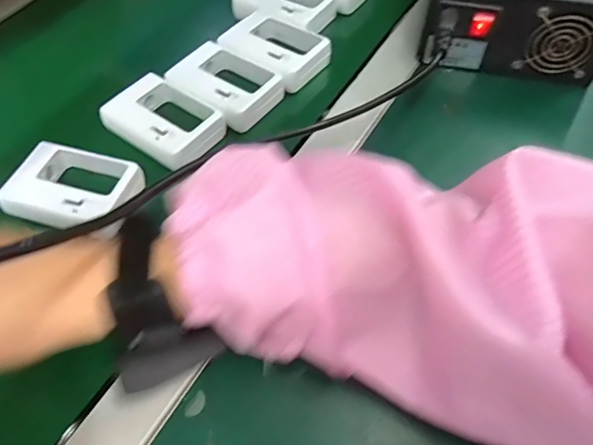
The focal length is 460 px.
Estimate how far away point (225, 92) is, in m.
0.42
